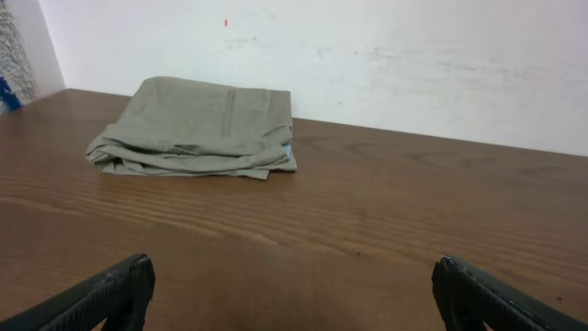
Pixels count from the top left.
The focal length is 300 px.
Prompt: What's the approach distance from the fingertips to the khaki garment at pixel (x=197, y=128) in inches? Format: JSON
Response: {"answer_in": 15.3}

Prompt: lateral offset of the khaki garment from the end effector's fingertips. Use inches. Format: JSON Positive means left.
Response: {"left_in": 6.3}

